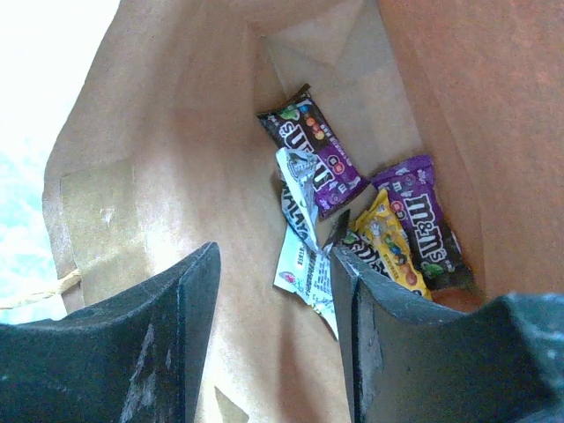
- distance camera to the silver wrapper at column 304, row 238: 12.1 inches
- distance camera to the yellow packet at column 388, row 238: 13.2 inches
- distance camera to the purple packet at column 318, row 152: 13.1 inches
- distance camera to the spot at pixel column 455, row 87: 9.4 inches
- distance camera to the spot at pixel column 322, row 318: 12.0 inches
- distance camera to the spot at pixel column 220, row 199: 10.0 inches
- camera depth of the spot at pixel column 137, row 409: 2.9 inches
